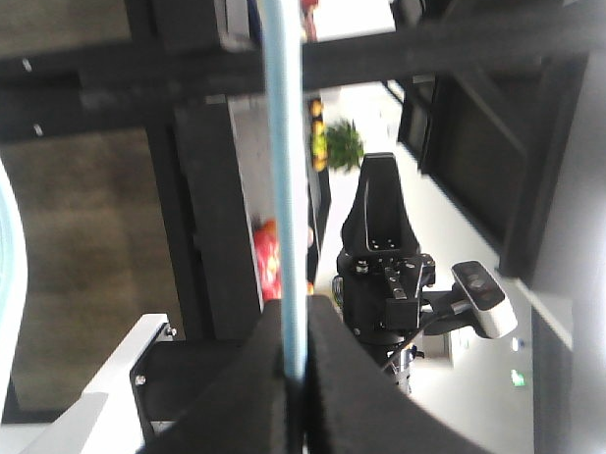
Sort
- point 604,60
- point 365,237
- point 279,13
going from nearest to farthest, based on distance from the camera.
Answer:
point 279,13
point 365,237
point 604,60

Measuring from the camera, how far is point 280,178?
0.255ft

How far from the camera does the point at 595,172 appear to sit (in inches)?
29.98

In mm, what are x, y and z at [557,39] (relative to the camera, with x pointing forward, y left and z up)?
(736, -385, 284)

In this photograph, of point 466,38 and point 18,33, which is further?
point 18,33

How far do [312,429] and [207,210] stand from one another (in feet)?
2.701

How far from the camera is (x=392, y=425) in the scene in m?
0.068

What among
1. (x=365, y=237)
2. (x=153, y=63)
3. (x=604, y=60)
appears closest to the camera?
(x=365, y=237)

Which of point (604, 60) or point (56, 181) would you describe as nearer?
point (604, 60)

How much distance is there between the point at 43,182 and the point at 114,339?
0.359 m

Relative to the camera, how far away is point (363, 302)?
376 mm

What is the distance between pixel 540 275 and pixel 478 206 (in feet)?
1.389

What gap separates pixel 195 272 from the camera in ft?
3.191

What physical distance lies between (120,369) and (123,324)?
599 millimetres

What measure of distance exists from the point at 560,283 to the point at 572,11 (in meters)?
0.436

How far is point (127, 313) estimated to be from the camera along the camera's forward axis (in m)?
1.019

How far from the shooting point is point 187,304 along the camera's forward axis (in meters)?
0.987

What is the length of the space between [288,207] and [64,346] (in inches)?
45.13

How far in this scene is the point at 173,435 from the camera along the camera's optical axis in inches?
2.56

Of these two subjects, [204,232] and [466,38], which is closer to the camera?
[466,38]

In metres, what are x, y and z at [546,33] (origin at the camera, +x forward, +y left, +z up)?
(0.742, -0.371, 0.296)

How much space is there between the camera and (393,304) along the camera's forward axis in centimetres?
35.1

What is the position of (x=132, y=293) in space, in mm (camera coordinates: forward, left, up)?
(1007, 354, -139)
